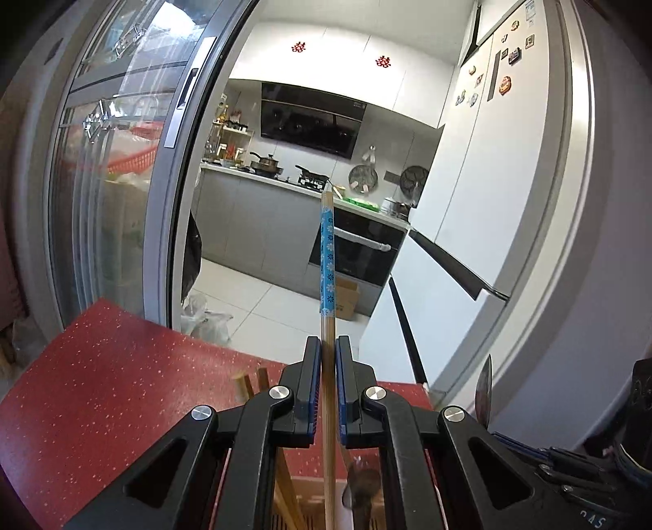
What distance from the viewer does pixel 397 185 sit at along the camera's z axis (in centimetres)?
208.4

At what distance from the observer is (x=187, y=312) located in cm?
68.8

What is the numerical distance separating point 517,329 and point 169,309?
26.08 inches

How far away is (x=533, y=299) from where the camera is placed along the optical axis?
307 millimetres

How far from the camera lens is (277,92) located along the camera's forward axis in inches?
63.51

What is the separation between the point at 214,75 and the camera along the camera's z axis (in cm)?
28.9

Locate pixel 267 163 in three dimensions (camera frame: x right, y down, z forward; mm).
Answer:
(-498, -932, 1850)

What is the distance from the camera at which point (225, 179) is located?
1.705 meters

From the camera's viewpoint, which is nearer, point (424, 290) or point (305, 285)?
point (424, 290)

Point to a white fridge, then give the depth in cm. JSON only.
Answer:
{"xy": [489, 163], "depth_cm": 54.0}

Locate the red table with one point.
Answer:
(102, 387)

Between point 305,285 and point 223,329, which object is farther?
point 305,285

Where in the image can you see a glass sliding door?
[122,163]

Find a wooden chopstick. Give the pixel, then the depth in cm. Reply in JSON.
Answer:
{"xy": [327, 253], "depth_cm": 13.8}

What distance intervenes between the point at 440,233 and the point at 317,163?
5.268ft

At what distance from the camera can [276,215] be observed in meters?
1.775

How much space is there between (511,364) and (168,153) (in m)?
0.674

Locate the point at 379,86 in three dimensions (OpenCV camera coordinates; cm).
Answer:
(37.6, -141.6, 143.4)

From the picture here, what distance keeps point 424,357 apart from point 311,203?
137.4cm

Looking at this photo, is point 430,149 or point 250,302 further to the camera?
point 430,149

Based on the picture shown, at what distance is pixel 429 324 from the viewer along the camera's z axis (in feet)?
2.231
